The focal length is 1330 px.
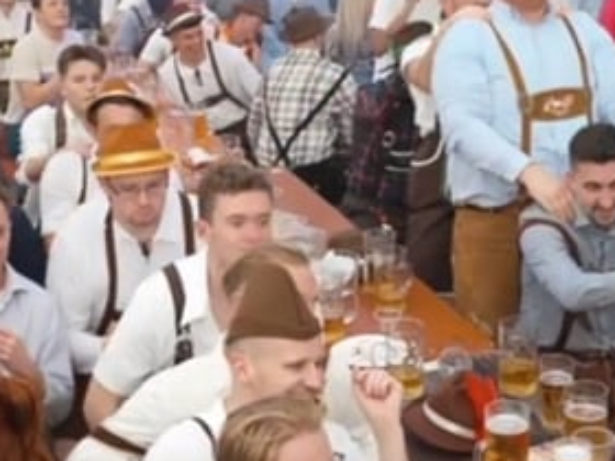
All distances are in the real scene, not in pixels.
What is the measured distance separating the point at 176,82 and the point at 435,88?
2.44 meters

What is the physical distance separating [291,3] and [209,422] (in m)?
7.09

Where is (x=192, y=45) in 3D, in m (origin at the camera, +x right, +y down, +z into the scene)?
(-0.54, -0.87, 6.35)

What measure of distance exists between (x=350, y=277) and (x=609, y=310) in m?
0.81

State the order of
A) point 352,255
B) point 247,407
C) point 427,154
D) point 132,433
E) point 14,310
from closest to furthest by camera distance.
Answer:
1. point 247,407
2. point 132,433
3. point 14,310
4. point 352,255
5. point 427,154

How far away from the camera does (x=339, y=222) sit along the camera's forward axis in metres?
4.61

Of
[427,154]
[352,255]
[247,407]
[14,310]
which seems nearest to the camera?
[247,407]

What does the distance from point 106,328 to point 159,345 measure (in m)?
0.65

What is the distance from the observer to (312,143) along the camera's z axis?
6.02 meters

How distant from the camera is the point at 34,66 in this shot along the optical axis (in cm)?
660

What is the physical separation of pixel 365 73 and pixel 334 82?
1206 millimetres

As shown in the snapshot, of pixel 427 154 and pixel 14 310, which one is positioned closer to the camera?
pixel 14 310

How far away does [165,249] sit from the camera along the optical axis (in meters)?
3.77

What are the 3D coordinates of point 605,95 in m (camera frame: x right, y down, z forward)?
(0.95, -0.43, 4.22)

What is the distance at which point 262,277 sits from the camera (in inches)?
98.2

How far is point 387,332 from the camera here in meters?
3.14

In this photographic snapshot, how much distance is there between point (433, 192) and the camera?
16.8 ft

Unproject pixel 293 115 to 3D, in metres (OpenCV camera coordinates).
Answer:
(-0.06, -0.51, 5.94)

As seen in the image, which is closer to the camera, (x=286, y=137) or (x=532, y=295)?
(x=532, y=295)

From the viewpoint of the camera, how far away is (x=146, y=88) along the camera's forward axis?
6228mm

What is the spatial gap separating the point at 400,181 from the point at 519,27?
5.18ft

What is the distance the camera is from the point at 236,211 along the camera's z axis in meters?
3.14
